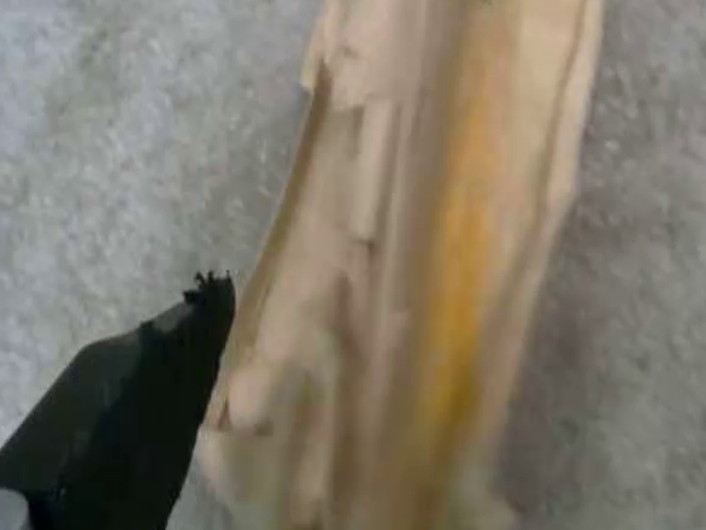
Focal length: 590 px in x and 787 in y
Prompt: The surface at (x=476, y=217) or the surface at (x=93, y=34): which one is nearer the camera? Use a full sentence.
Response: When the surface at (x=476, y=217) and the surface at (x=93, y=34) are compared by distance to the camera, the closer is the surface at (x=476, y=217).

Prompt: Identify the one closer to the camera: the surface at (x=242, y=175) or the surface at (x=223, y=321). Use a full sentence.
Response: Between the surface at (x=223, y=321) and the surface at (x=242, y=175), the nearer to the camera turns out to be the surface at (x=223, y=321).

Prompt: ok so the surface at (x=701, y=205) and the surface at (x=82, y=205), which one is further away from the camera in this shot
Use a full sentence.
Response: Of the pair the surface at (x=701, y=205) and the surface at (x=82, y=205), the one farther out is the surface at (x=82, y=205).

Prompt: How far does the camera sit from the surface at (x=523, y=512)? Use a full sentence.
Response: The depth of the surface at (x=523, y=512) is 16.0 centimetres.

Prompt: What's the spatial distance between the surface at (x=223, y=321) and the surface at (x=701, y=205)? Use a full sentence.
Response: The vector from the surface at (x=223, y=321) to the surface at (x=701, y=205) has a length of 14.5 centimetres.

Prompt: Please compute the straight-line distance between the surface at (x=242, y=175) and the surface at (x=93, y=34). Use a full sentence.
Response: The surface at (x=242, y=175) and the surface at (x=93, y=34) are 6.5 centimetres apart.

